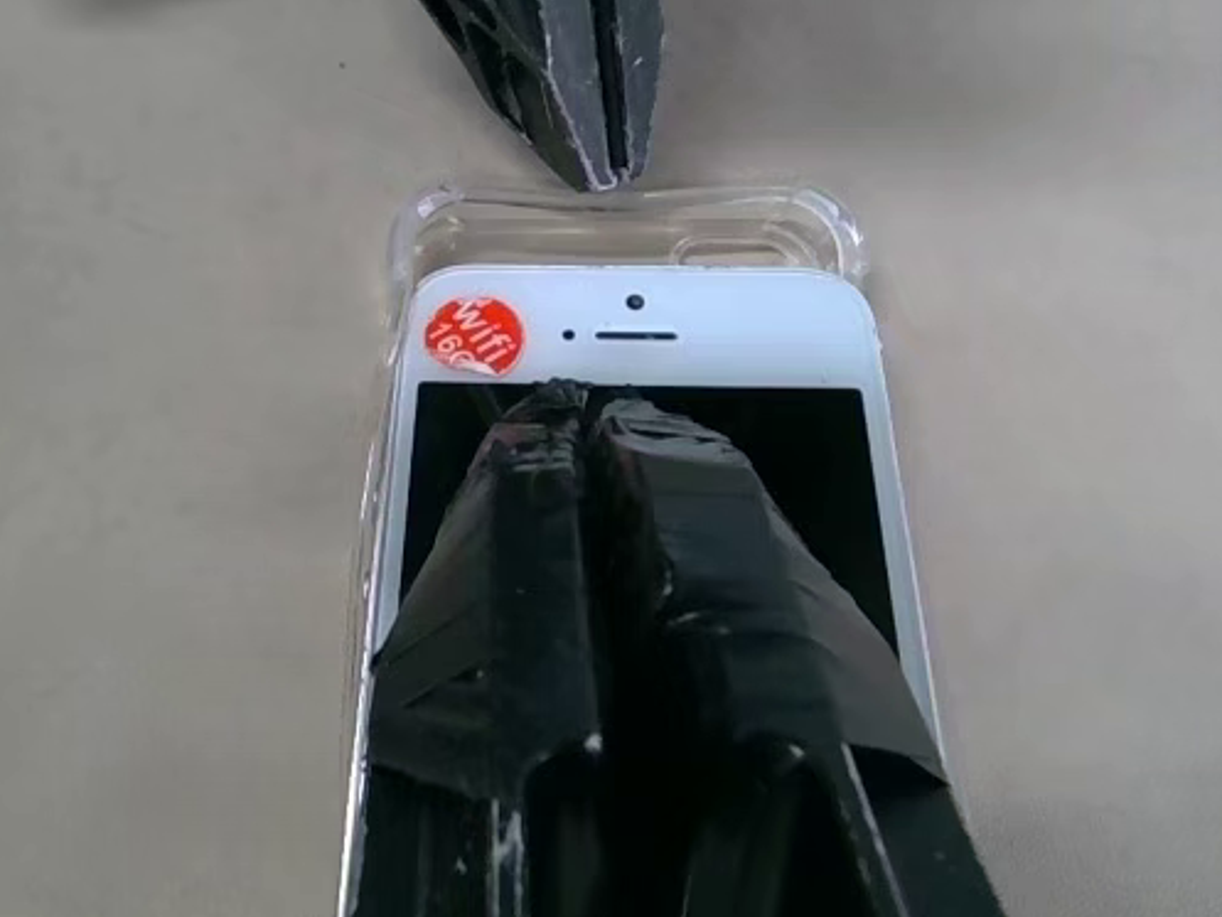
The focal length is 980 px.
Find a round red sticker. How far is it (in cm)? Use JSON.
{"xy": [473, 333], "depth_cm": 11.4}
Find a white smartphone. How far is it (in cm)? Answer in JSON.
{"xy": [760, 352], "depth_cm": 11.4}
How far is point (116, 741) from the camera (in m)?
0.102
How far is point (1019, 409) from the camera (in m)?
0.116
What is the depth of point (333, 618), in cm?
10.8
